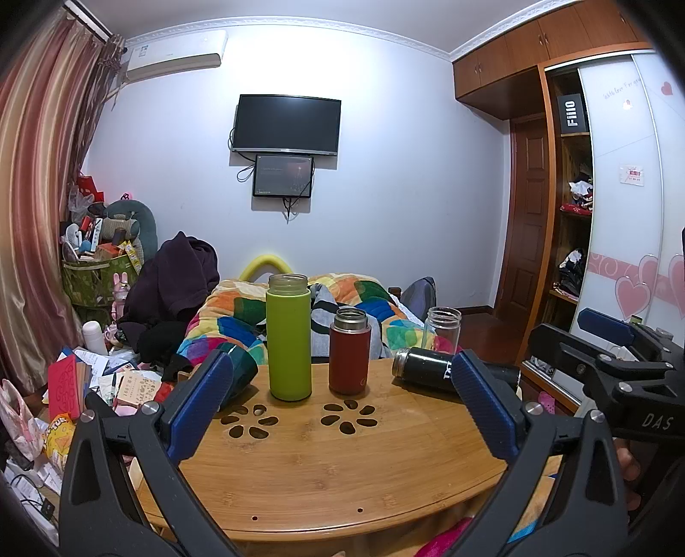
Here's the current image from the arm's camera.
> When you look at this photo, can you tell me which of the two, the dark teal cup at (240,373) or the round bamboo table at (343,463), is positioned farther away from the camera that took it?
I think the dark teal cup.
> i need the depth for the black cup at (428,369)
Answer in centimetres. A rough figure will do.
Around 38 centimetres.
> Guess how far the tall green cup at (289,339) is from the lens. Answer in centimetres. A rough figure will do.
Roughly 34 centimetres from the viewpoint.
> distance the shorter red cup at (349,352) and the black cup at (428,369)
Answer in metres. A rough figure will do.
~0.13 metres
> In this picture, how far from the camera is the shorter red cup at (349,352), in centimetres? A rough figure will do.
36 centimetres.
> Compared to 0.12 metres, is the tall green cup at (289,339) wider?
Nope
